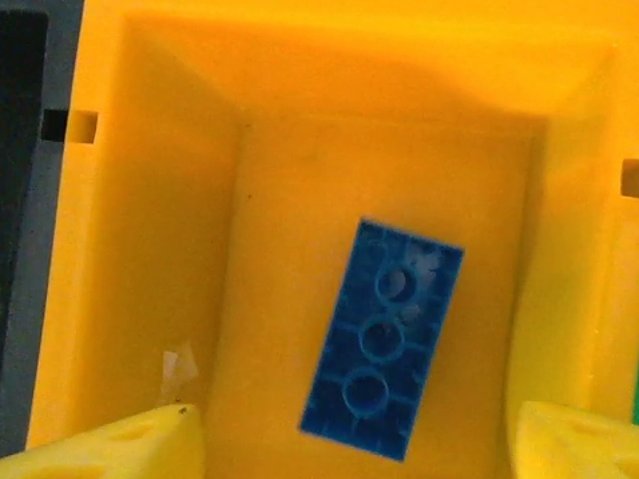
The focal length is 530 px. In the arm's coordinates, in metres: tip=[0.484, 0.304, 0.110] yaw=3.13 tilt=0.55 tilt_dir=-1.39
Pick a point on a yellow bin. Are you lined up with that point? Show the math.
Yellow bin: at (368, 44)
Where the gripper would land: (381, 369)
Offset right in the picture ≈ 0.001 m
Offset up in the picture ≈ 0.076 m
Picture right, in the arm's axes = (cos(yaw), sin(yaw)) = (cos(3.13), sin(3.13)) = (-1.000, 0.012)
Picture up, in the arm's axes = (-sin(yaw), cos(yaw)) = (-0.012, -1.000)
Move = offset right · picture right + offset up · picture up = 0.001 · (-1.000, 0.012) + 0.076 · (-0.012, -1.000) = (-0.002, -0.076) m
New position = tip + move = (0.484, 0.304) + (-0.002, -0.076) = (0.482, 0.228) m
Length of the move = √((-0.002)² + (-0.076)²) = 0.076 m
Lined up (within 0.02 m)? 0.076 ≥ 0.02, so no
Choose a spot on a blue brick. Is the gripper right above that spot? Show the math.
Blue brick: at (381, 336)
Where the gripper would land: (381, 369)
Offset right in the picture ≈ 0.000 m
Offset up in the picture ≈ 0.009 m
Picture right, in the arm's axes = (cos(yaw), sin(yaw)) = (cos(3.13), sin(3.13)) = (-1.000, 0.012)
Picture up, in the arm's axes = (-sin(yaw), cos(yaw)) = (-0.012, -1.000)
Move = offset right · picture right + offset up · picture up = 0.000 · (-1.000, 0.012) + 0.009 · (-0.012, -1.000) = (0.000, -0.009) m
New position = tip + move = (0.484, 0.304) + (0.000, -0.009) = (0.484, 0.295) m
Length of the move = √(0.000² + (-0.009)²) = 0.009 m
Lined up (within 0.02 m)? 0.009 < 0.02, so yes
